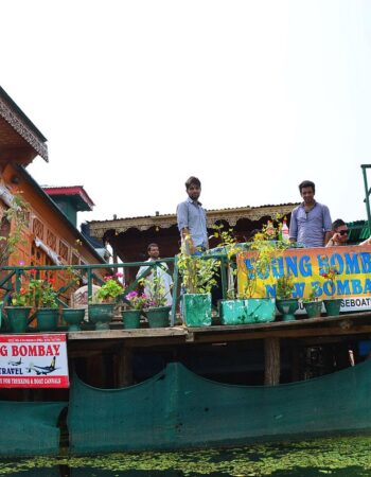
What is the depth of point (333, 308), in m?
7.387
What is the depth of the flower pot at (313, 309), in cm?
734.4
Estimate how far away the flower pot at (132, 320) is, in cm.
744.5
